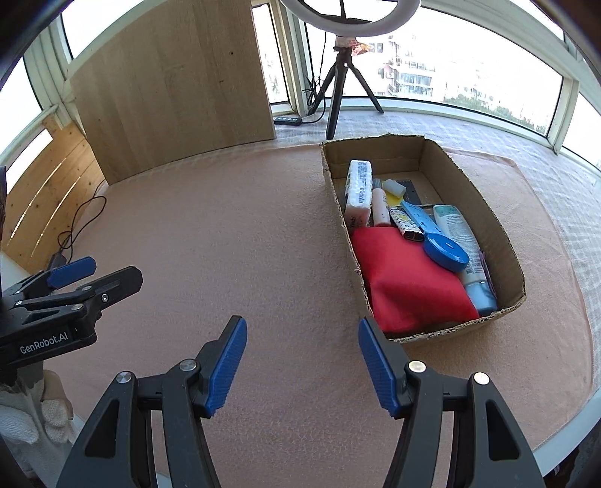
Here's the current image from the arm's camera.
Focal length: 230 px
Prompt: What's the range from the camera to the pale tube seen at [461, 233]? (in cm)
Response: 21.3 cm

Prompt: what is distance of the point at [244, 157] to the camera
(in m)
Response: 0.409 m

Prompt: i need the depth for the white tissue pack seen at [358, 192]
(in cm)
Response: 22.8 cm

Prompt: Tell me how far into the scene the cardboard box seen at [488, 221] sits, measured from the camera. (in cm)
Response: 19.5 cm

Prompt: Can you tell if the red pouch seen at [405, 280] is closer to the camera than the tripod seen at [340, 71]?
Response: yes

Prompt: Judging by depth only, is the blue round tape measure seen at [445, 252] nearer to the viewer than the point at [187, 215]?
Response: yes

